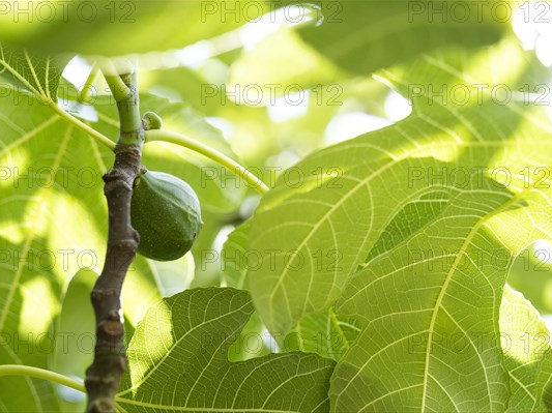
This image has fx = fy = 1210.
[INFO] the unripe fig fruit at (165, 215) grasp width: 3.7 cm
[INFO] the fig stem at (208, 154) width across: 0.4 cm
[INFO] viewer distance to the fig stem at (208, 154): 51.2 cm
